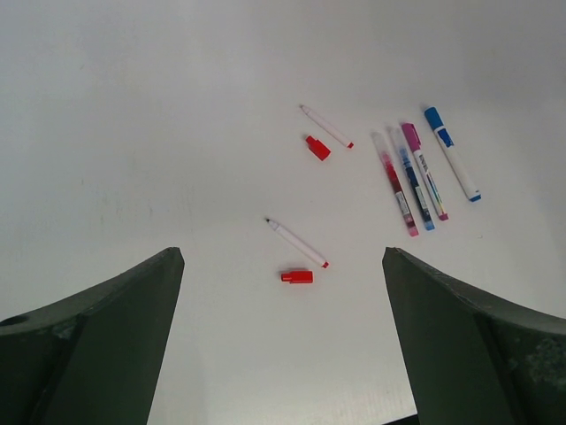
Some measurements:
Input: Would a gripper starting at the left edge of the image have less or more risk of hitting the blue pen @ (x=395, y=135) than one at the right edge?
Output: less
Input: Someone facing the camera is told to glance toward the blue pen @ (x=395, y=135). With 12 o'clock straight ahead, should they glance nearer 3 o'clock or 9 o'clock?
Output: 9 o'clock
